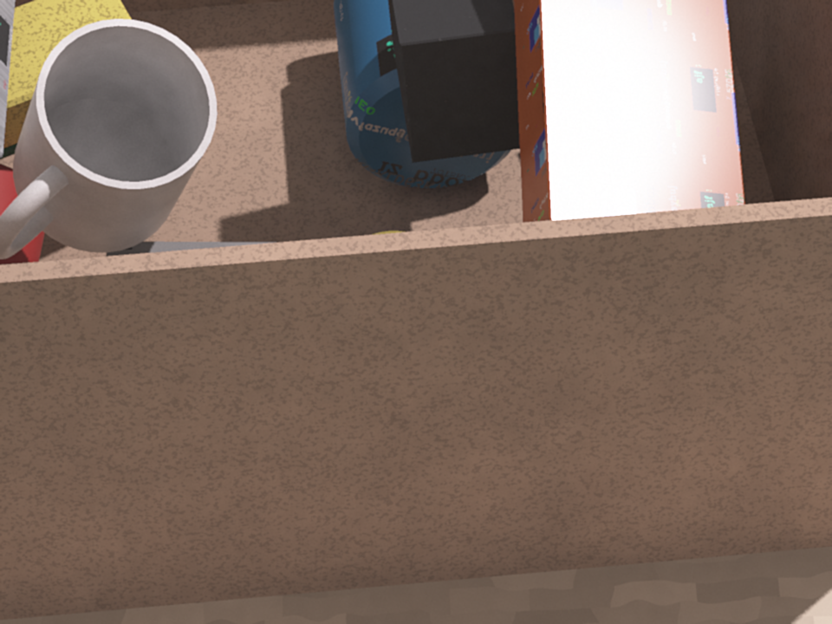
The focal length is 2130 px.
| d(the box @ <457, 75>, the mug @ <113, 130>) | 15.5 cm |
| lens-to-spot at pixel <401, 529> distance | 91.1 cm |
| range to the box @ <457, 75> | 94.2 cm |
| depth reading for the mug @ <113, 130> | 95.2 cm |
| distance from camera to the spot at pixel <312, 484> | 88.0 cm |
